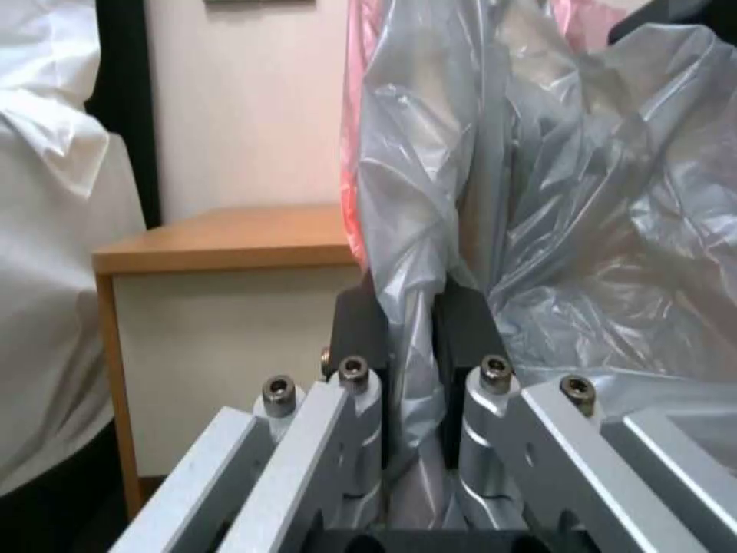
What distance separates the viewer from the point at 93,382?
0.396 metres

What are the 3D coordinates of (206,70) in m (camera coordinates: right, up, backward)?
(-0.254, 0.242, -0.598)

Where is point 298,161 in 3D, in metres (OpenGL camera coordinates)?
(-0.114, 0.140, -0.629)

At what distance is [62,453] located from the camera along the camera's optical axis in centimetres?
34.5

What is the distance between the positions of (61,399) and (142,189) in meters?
0.311

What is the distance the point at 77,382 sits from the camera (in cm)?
37.4

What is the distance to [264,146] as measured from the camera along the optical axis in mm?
622

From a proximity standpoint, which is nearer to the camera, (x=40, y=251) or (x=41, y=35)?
(x=40, y=251)

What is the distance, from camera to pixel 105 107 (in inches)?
21.01

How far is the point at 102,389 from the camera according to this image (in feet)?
1.341

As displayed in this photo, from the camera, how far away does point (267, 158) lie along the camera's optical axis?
62.5cm

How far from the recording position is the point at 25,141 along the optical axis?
1.143 feet

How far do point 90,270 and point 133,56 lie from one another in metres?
0.293

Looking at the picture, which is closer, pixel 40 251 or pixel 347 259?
pixel 347 259

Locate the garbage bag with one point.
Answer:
[576,231]

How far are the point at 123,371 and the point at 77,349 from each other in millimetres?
88

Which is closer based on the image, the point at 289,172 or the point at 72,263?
the point at 72,263

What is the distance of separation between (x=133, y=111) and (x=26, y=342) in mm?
343
